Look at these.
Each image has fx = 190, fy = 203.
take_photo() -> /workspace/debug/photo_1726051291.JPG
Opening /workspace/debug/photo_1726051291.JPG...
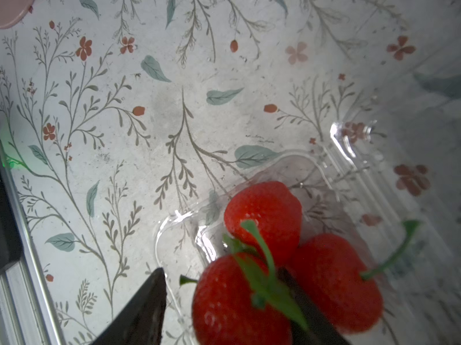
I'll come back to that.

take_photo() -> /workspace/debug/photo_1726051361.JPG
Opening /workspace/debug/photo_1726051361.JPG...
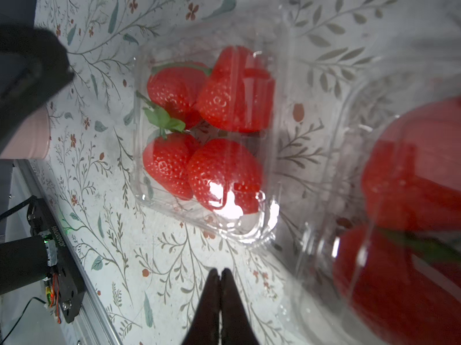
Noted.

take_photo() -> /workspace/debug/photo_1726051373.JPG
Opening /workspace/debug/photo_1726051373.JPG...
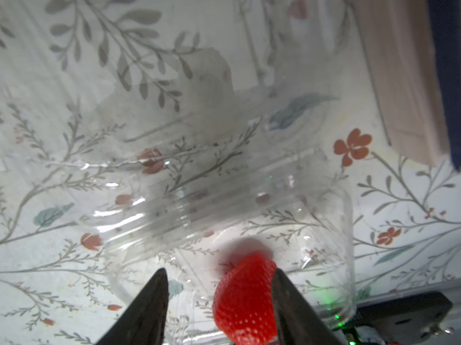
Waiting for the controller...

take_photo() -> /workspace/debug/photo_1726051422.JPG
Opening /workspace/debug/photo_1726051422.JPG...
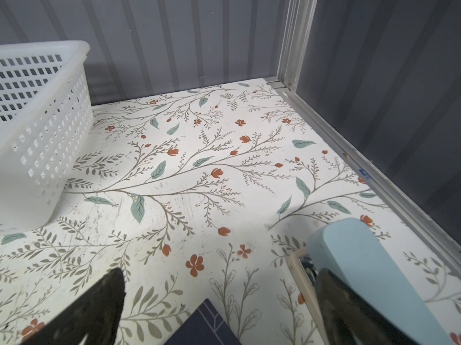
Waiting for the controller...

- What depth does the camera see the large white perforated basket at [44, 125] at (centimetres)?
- 17 centimeters
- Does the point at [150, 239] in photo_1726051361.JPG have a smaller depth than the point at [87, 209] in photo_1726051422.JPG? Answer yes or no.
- yes
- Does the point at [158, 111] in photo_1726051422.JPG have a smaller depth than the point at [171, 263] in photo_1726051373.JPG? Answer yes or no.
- no
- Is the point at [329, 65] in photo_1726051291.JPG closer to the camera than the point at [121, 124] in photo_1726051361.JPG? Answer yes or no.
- yes
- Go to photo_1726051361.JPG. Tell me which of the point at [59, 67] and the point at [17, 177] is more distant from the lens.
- the point at [17, 177]
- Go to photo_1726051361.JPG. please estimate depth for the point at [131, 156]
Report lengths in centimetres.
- 19 centimeters
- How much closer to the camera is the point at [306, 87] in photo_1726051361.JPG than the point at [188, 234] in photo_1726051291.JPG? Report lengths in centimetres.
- 3 centimeters
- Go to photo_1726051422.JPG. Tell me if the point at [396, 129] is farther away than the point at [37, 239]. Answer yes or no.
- yes
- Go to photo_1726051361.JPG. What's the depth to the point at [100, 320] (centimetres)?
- 23 centimeters
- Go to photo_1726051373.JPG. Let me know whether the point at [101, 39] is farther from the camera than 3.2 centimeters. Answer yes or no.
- yes
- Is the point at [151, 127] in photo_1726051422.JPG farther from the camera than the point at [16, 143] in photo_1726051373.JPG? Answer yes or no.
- yes
